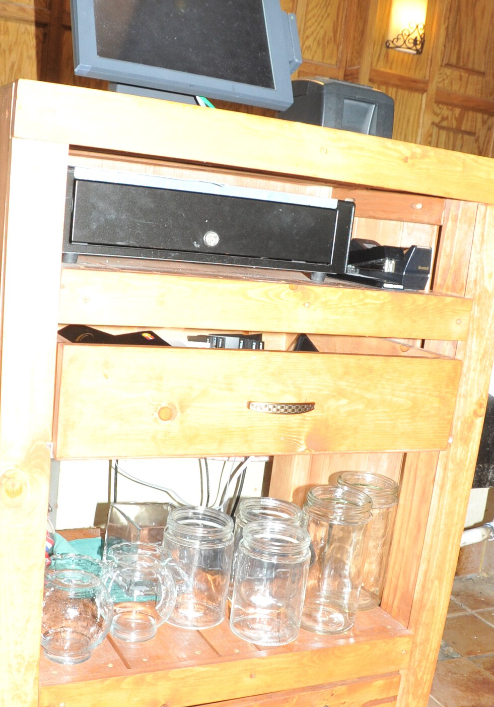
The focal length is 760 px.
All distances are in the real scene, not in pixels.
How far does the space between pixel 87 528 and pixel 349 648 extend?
626 millimetres

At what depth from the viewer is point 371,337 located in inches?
45.6

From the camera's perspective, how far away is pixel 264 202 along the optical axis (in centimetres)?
96

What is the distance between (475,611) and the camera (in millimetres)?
1857

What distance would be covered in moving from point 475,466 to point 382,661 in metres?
0.33

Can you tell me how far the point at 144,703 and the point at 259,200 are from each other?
650 millimetres

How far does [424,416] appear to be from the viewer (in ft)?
3.39

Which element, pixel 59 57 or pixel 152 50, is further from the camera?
pixel 59 57

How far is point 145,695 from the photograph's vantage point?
943mm

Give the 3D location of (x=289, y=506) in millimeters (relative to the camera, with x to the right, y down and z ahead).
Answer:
(72, 259, 1278)

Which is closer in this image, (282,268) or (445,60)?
(282,268)

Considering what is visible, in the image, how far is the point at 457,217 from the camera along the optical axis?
42.0 inches

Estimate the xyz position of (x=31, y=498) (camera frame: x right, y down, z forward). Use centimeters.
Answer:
(-24, 16, 83)

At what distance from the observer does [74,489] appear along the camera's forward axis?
165 cm

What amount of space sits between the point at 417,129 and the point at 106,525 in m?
2.79

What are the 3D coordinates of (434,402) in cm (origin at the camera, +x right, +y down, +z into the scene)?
(26, 7, 104)

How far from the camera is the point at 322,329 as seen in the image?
94cm

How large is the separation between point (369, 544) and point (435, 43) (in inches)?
117

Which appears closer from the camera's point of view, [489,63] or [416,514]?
[416,514]

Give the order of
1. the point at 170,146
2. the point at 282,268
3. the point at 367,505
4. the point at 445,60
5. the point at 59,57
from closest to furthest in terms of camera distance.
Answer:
the point at 170,146
the point at 282,268
the point at 367,505
the point at 59,57
the point at 445,60

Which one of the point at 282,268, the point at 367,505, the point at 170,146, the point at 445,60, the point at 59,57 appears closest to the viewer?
the point at 170,146

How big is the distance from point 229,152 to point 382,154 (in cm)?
21

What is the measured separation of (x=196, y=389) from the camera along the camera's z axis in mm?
875
